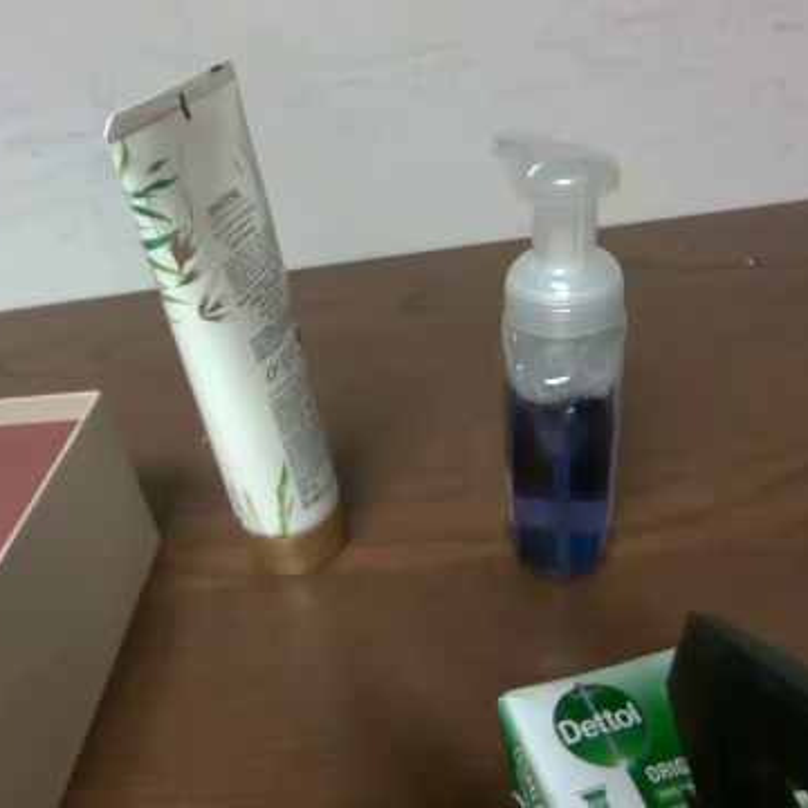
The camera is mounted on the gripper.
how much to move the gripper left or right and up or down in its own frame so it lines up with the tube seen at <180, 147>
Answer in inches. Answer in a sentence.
The sideways and vertical offset from the gripper's axis to the tube seen at <180, 147> is 1.7 inches left and 1.9 inches up.
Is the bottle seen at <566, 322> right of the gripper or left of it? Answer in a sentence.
Measured against the claw, the bottle seen at <566, 322> lies right.
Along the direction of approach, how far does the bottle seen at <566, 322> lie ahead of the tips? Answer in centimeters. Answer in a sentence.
Depth-wise, along the approach, the bottle seen at <566, 322> lies in front of the fingers by 16.9 centimeters.
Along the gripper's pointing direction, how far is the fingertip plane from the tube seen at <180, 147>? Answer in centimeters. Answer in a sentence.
The forward offset of the tube seen at <180, 147> from the gripper's fingertips along the tool axis is 17.9 centimeters.
